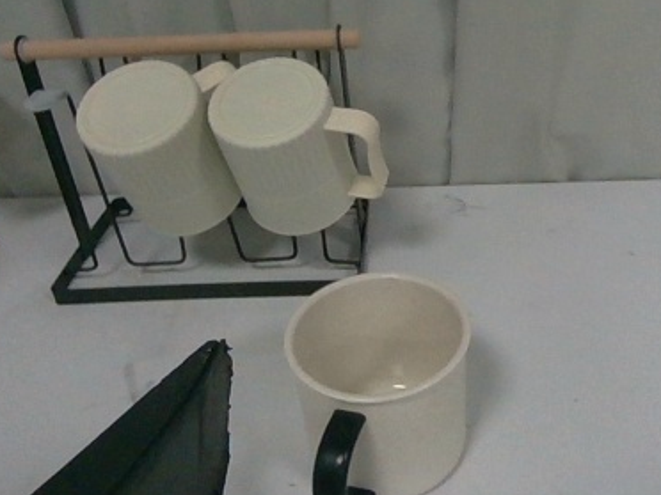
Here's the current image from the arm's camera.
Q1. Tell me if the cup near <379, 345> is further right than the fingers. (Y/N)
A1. N

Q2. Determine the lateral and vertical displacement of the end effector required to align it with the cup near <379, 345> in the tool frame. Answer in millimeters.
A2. left: 41 millimeters, down: 226 millimeters

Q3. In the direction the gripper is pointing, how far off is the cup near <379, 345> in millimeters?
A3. 245 millimeters

